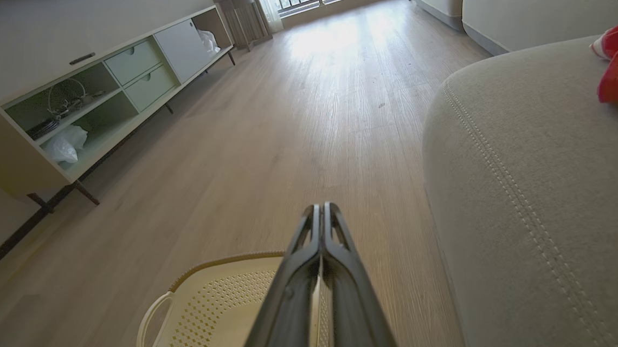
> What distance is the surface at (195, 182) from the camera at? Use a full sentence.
Along the camera's viewing axis, the surface at (195, 182) is 43.2 inches out.
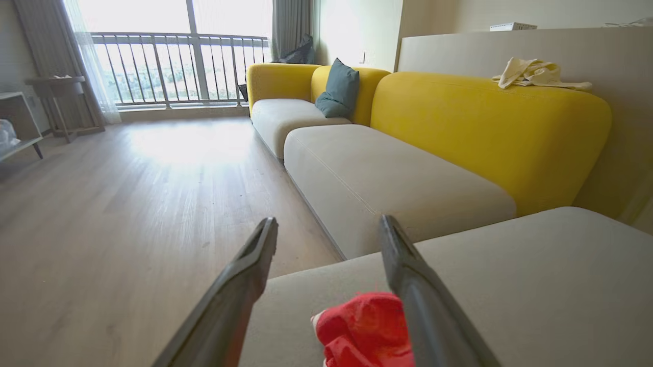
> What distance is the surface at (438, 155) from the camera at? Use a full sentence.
Along the camera's viewing axis, the surface at (438, 155) is 45.7 inches out.
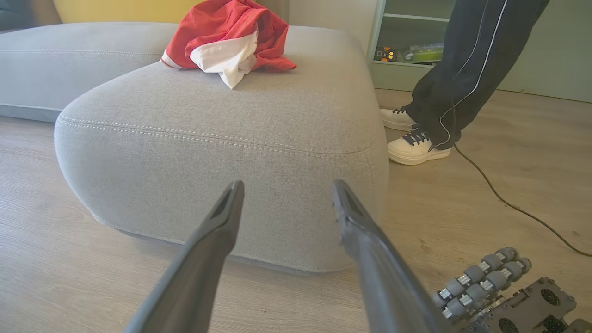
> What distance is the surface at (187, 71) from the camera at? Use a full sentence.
Along the camera's viewing axis, the surface at (187, 71) is 16.2 inches out.
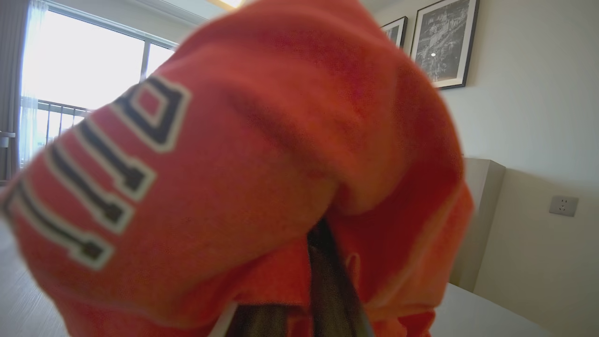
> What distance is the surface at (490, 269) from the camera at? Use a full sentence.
Along the camera's viewing axis, the surface at (490, 269) is 43.0 inches out.
